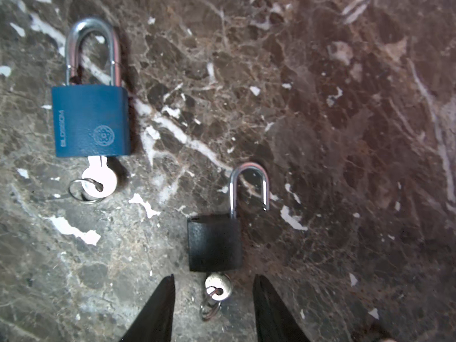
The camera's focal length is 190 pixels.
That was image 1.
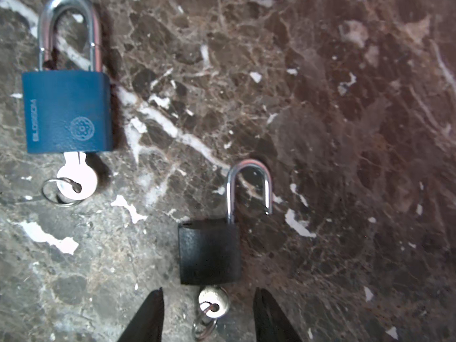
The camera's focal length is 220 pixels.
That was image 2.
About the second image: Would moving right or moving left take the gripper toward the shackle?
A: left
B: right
A
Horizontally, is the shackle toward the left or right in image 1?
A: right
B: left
B
